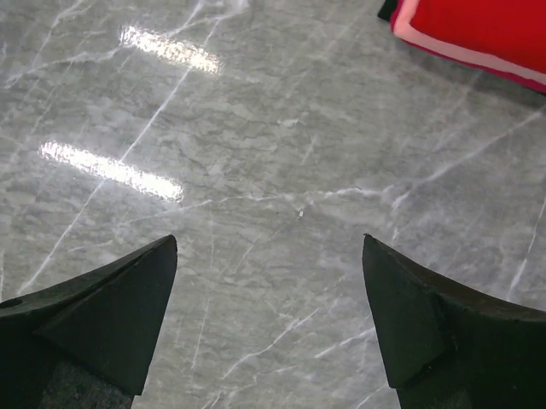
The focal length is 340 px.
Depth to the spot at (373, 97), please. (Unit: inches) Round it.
Roughly 11 in from the viewpoint.
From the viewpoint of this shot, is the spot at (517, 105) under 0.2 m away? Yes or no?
No.
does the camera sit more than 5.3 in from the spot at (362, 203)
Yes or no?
Yes.
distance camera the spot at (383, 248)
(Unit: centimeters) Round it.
Roughly 13 cm from the viewpoint.
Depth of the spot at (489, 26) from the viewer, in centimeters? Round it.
19 cm.
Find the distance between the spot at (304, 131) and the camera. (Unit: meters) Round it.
Approximately 0.29 m.
